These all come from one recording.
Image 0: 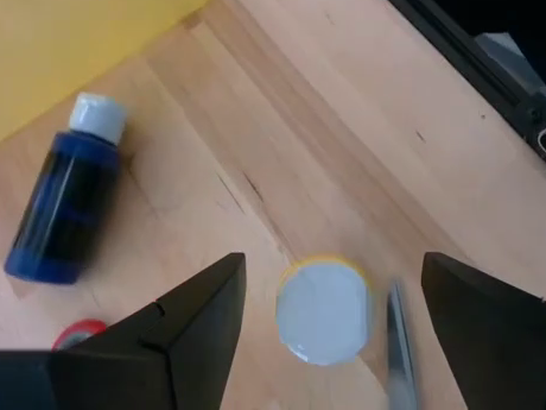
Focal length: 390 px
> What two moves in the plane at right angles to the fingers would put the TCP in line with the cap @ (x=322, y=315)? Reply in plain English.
The gripper is lined up with the cap @ (x=322, y=315) once it moves 0.5 centimetres left and 0.8 centimetres down.
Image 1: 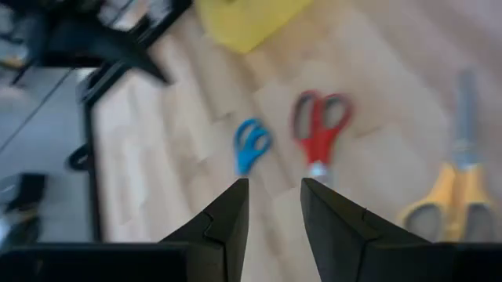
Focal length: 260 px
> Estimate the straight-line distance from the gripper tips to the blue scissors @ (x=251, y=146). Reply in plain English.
The Euclidean distance from the gripper fingertips to the blue scissors @ (x=251, y=146) is 25.3 centimetres.
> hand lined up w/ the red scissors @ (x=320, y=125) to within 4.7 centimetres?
Nope.
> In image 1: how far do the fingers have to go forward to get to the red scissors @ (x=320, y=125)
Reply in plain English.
The remaining forward travel before the fingers are even with the red scissors @ (x=320, y=125) is 20.3 centimetres.
